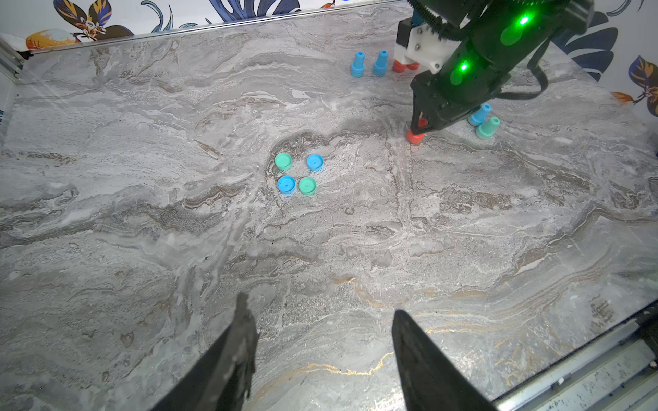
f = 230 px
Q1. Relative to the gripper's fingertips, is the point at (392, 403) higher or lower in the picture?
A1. Lower.

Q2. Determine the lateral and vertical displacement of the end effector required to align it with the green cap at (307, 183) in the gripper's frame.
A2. Left 2.5 centimeters, then down 5.7 centimeters.

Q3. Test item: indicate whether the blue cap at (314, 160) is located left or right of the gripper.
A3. Left.

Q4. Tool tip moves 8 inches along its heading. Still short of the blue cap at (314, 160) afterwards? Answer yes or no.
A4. Yes.

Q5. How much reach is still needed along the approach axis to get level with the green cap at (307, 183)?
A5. Roughly 25.7 centimeters.

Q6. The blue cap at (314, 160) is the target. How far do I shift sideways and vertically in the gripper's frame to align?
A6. Left 1.6 centimeters, then down 3.4 centimeters.

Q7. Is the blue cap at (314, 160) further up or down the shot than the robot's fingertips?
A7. Up.

